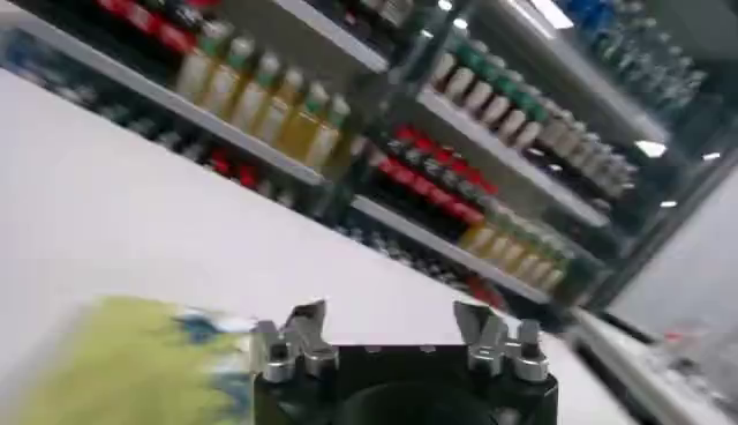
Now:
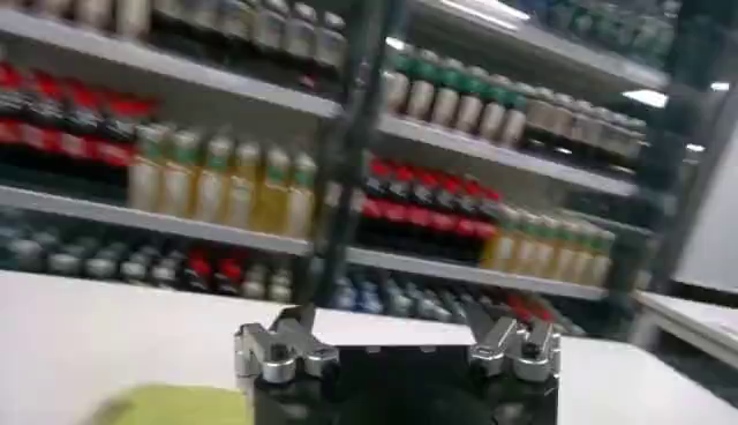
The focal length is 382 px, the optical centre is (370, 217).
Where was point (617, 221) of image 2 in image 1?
[580, 245]
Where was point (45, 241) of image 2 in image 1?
[84, 95]
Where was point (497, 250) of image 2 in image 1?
[476, 236]
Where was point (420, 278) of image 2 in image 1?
[403, 238]
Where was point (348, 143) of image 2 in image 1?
[384, 101]
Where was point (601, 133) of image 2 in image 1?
[597, 167]
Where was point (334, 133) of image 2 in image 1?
[373, 87]
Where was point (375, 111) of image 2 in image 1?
[420, 82]
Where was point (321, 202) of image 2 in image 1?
[343, 145]
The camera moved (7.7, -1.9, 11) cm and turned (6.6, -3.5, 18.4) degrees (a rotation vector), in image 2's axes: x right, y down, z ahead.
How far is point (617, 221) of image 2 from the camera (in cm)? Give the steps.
Match in image 1: (580, 245)
Lens distortion: small
Corrected for the turn = (580, 245) rotated by (-6.6, 3.5, -18.4) degrees = (617, 216)
Parallax in y = 216 - 221 = -5 px, too small to triangulate
Estimated depth ≈ 127.8 cm
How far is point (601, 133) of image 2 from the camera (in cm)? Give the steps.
Match in image 1: (597, 167)
Lens distortion: small
Corrected for the turn = (597, 167) rotated by (-6.6, 3.5, -18.4) degrees = (603, 136)
Parallax in y = 136 - 133 = 3 px, too small to triangulate
Estimated depth ≈ 116.7 cm
